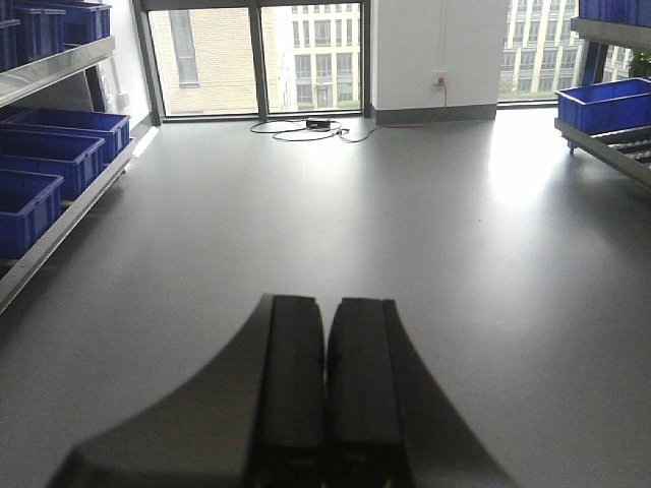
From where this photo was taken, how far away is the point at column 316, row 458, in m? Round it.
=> 0.08 m
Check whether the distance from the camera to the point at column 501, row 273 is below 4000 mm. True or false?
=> true
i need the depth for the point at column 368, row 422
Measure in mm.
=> 85 mm
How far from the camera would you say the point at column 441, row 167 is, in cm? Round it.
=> 259 cm
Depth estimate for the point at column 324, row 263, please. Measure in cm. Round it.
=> 191 cm
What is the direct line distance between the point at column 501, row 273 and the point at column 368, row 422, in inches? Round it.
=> 72 in
